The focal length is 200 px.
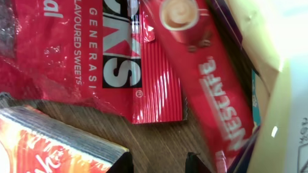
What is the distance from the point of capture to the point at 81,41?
3.51 inches

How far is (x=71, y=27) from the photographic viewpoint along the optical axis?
0.09 metres

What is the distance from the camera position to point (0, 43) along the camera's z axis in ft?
0.29

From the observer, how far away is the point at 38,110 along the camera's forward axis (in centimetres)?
13.4

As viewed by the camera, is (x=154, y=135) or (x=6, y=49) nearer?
(x=6, y=49)

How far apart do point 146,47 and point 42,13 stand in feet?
0.16

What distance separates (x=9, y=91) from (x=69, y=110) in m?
0.04

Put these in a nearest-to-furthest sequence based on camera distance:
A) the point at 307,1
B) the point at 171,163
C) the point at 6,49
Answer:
the point at 307,1 < the point at 6,49 < the point at 171,163

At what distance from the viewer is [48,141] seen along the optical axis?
10.2cm

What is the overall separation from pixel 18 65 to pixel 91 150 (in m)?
0.05

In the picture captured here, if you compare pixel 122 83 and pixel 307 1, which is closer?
pixel 307 1

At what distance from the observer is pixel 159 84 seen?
0.333ft

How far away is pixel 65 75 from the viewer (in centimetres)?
9.0

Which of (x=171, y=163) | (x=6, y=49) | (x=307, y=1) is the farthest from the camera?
(x=171, y=163)

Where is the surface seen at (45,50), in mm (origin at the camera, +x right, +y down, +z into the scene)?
(-47, -16, 88)

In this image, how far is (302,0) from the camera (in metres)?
0.07

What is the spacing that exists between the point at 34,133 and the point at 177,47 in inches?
3.37

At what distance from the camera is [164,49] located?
97mm

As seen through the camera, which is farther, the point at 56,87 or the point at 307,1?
the point at 56,87

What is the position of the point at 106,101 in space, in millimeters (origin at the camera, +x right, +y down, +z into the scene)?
(-23, 7, 96)

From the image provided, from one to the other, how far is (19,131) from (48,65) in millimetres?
43

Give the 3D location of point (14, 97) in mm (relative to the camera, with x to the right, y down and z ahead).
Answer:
(-74, 6, 106)

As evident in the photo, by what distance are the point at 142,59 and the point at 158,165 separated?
6.7 cm
